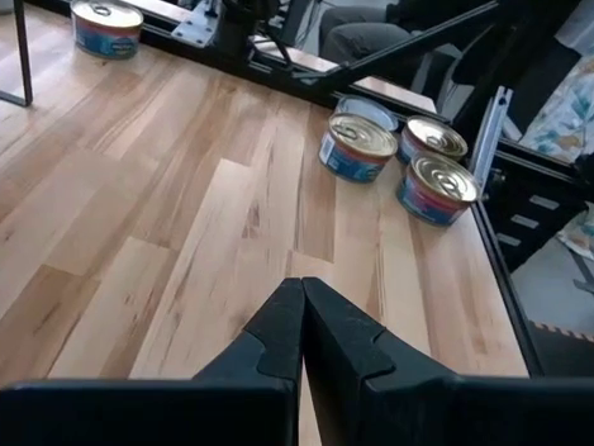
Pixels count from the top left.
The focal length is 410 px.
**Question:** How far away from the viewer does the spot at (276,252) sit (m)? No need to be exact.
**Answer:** 0.37 metres

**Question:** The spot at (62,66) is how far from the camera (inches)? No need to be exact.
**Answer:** 18 inches

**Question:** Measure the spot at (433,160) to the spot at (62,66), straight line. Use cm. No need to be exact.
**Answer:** 45 centimetres

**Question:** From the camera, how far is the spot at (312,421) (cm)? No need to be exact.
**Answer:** 27 centimetres

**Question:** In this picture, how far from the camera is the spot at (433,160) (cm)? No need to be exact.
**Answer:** 51 centimetres

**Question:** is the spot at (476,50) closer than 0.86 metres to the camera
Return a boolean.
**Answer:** false

